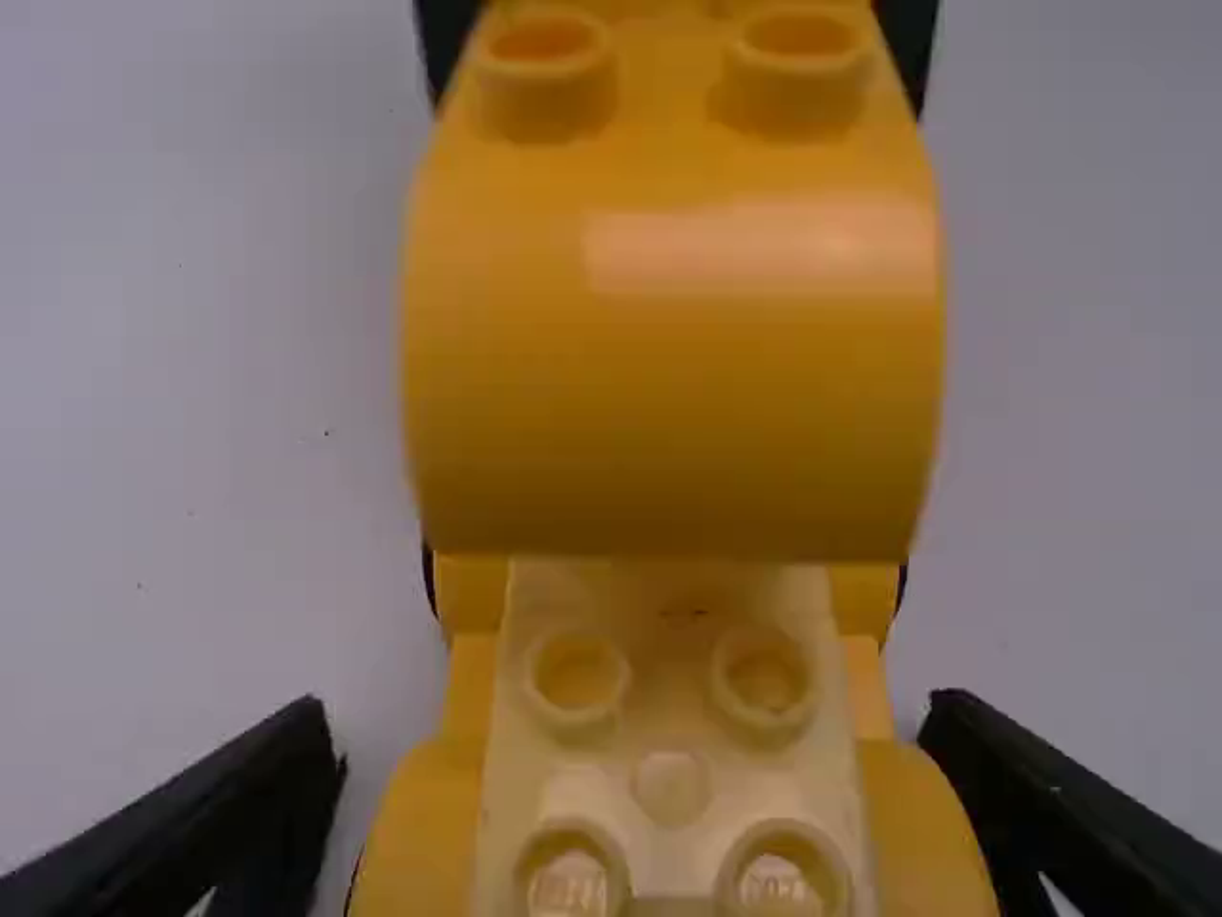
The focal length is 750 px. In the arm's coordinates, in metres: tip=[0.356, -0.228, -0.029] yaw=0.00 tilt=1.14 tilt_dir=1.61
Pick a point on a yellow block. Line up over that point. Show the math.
Yellow block: pixel (671, 400)
Going straight down, the gripper lands at: (631, 736)
Offset right in the picture: about 0.008 m
Offset up in the picture: about 0.000 m
Picture right, in the arm's axes = (cos(yaw), sin(yaw)) = (cos(0.00), sin(0.00)) = (1.000, 0.000)
Picture up, in the arm's axes = (-sin(yaw), cos(yaw)) = (0.000, 1.000)
Move = offset right * picture right + offset up * picture up = 0.008 * (1.000, 0.000) + 0.000 * (0.000, 1.000) = (0.008, 0.000) m
Goal = tip + move = (0.356, -0.228) + (0.008, 0.000) = (0.364, -0.228) m
Distance to move = sqrt(0.008^2 + 0.000^2) = 0.008 m
Lined up before the move (within 0.02 m)? 0.008 < 0.02, so yes
